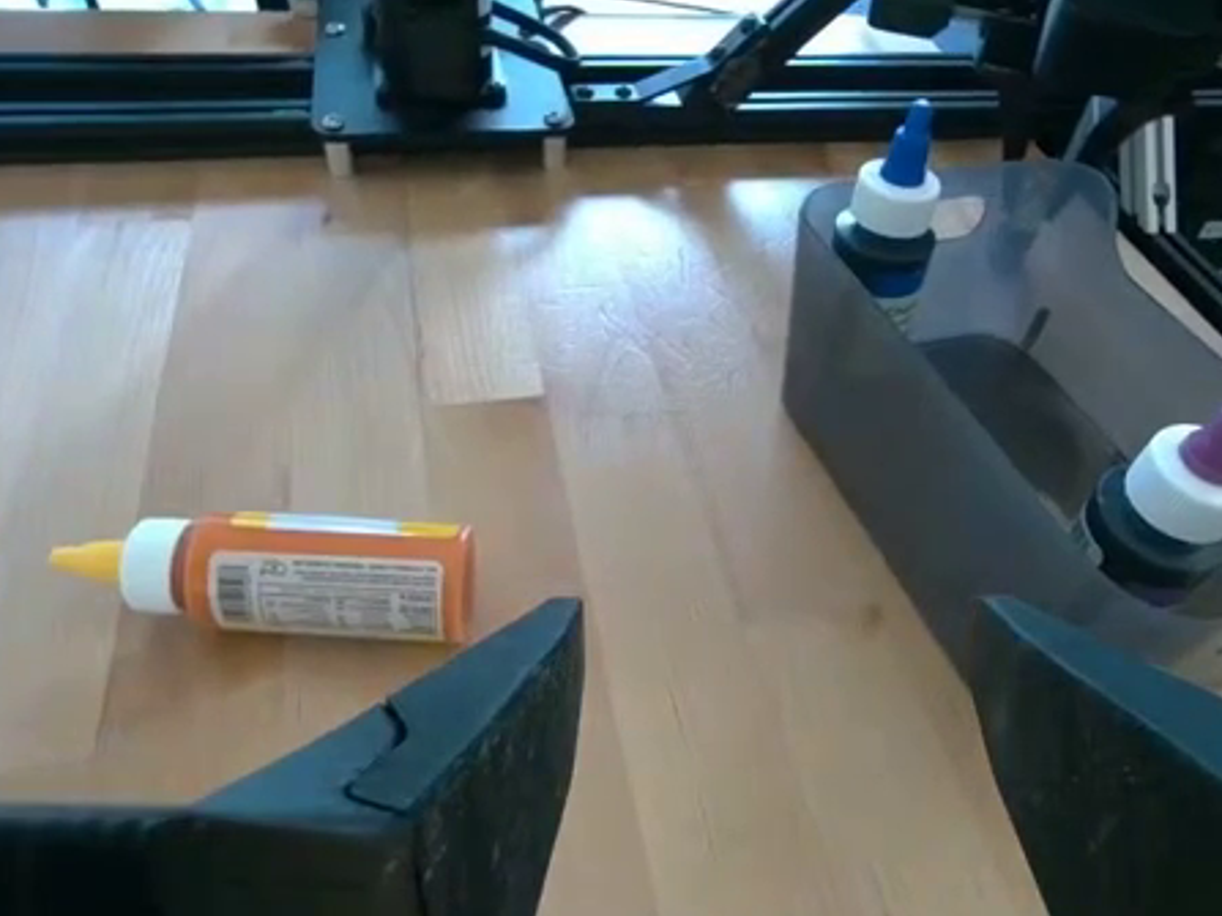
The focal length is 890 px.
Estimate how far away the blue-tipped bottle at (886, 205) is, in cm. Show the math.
Actual size ≈ 2.7 cm
Edges: (853, 195), (931, 219)
Size in pixels = √((931 − 853)² + (219 − 195)²) = 82 px
Distance = focal length × actual size / size in pixels = 890 × 2.7 / 82 = 29.3 cm
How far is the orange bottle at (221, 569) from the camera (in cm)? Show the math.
Actual size ≈ 12.2 cm
Edges: (50, 561), (468, 582)
Size in pixels = √((468 − 50)² + (582 − 561)²) = 419 px
Distance = focal length × actual size / size in pixels = 890 × 12.2 / 419 = 25.9 cm
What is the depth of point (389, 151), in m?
0.44
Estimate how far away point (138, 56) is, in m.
0.46
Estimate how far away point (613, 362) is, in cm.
37.1
